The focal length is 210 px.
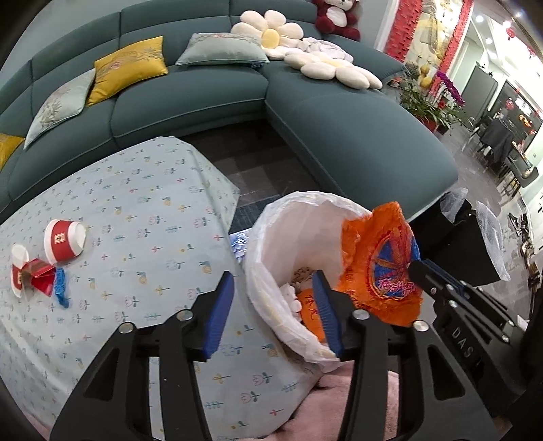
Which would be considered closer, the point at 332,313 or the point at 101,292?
the point at 332,313

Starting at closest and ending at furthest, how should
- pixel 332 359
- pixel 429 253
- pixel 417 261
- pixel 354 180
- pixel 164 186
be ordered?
pixel 417 261
pixel 332 359
pixel 164 186
pixel 354 180
pixel 429 253

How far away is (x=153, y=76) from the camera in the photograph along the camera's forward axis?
662 mm

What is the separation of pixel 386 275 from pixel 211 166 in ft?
1.480

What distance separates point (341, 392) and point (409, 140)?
806 mm

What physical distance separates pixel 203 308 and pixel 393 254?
6.36 inches

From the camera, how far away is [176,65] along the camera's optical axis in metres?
0.745

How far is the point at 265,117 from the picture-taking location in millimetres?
966

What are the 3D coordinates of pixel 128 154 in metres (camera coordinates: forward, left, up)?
(0.370, 0.320, 0.148)

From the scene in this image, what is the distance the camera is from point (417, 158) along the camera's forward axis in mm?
585

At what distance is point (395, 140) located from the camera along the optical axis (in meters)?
0.598

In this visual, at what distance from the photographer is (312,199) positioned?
12.71 inches

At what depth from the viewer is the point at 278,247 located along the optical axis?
1.219 ft

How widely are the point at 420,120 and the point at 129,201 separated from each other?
1890 millimetres

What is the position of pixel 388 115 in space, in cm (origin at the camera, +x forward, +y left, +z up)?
(68.5, -47.6, 43.5)

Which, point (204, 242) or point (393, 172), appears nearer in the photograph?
point (204, 242)

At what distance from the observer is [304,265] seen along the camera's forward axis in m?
0.487
